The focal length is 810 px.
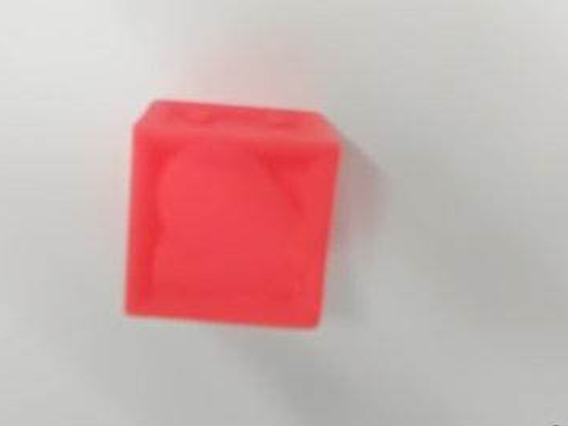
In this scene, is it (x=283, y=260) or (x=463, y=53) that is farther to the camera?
(x=463, y=53)

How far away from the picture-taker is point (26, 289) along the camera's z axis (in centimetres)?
26.9

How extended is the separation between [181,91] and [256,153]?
56 millimetres

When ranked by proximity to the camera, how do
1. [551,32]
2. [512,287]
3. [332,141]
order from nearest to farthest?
[332,141]
[551,32]
[512,287]

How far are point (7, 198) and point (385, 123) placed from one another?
4.93 inches

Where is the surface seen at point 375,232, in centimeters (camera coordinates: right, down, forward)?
(3.0, 0.6, 27.0)

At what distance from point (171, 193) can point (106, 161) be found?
58 millimetres

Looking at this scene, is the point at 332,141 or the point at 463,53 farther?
the point at 463,53

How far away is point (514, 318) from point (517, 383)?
0.025 meters

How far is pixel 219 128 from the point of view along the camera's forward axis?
215 millimetres

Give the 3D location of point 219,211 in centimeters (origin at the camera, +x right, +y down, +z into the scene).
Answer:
(-1.7, 0.0, 21.3)

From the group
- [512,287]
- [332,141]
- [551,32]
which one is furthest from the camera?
[512,287]

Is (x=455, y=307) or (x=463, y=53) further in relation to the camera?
(x=455, y=307)

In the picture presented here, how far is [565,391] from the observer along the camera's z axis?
0.290 metres

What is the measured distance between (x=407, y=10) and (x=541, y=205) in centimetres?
7.8

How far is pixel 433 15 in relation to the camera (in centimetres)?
25.3

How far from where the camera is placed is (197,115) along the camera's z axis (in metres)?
0.231

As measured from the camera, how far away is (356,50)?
0.255 meters

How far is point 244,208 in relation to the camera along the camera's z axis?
213 mm

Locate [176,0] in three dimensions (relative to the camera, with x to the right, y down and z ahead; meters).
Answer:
(-0.033, -0.065, 0.247)

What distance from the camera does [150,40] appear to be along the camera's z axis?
0.821 feet

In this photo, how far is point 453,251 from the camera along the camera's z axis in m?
0.274

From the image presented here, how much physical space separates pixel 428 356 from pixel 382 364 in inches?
0.64
